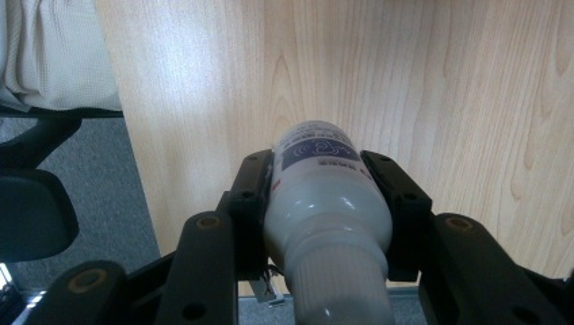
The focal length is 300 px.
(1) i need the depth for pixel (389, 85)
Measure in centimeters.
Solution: 23.2 cm from the camera.
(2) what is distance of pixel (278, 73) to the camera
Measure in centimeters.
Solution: 22.4 cm, roughly.
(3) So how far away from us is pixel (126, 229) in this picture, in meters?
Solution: 0.948 m or so.
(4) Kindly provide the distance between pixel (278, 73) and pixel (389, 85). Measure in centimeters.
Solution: I get 8.8 cm.
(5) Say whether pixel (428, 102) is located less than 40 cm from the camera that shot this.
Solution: yes
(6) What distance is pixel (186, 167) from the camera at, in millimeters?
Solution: 252 mm, roughly.
